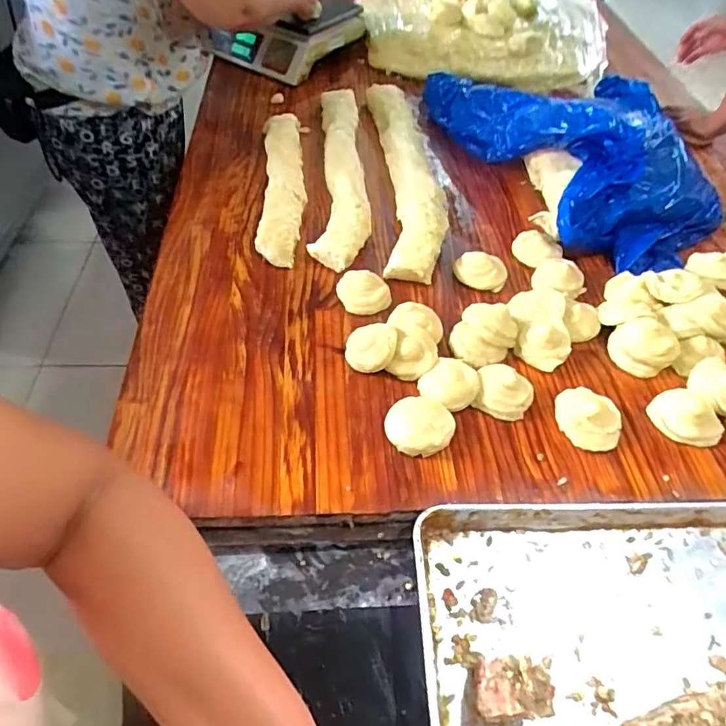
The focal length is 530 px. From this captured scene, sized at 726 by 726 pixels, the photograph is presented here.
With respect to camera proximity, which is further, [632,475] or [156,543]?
[632,475]

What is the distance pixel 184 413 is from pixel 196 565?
0.402 metres

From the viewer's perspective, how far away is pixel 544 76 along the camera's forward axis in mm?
1368

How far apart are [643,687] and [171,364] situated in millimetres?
658

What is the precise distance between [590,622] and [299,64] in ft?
4.616

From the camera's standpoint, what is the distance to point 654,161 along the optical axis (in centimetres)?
96.2

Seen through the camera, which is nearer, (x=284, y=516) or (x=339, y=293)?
(x=284, y=516)

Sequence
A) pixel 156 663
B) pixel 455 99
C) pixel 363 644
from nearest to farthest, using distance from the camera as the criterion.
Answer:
1. pixel 156 663
2. pixel 363 644
3. pixel 455 99

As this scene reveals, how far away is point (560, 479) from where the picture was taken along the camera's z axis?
0.643m

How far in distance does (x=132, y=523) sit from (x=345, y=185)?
2.549 feet

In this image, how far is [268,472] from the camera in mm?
632

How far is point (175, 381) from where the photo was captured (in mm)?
697

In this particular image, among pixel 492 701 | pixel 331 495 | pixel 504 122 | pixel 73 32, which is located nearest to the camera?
pixel 492 701

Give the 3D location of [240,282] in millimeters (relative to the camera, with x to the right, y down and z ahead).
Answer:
(-194, -129, 837)

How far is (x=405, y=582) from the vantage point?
60.8 cm

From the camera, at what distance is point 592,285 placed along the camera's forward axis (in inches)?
34.44

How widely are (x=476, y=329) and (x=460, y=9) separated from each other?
1.157m

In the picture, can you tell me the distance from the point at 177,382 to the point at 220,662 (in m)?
0.472

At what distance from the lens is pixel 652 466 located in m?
0.674

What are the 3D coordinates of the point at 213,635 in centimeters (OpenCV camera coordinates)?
(-8.0, 14.6, 28.2)

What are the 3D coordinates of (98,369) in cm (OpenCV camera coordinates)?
(-81.2, 1.9, 161.8)

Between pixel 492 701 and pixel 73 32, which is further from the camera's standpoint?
pixel 73 32

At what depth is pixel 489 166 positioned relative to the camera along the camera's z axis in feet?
3.605
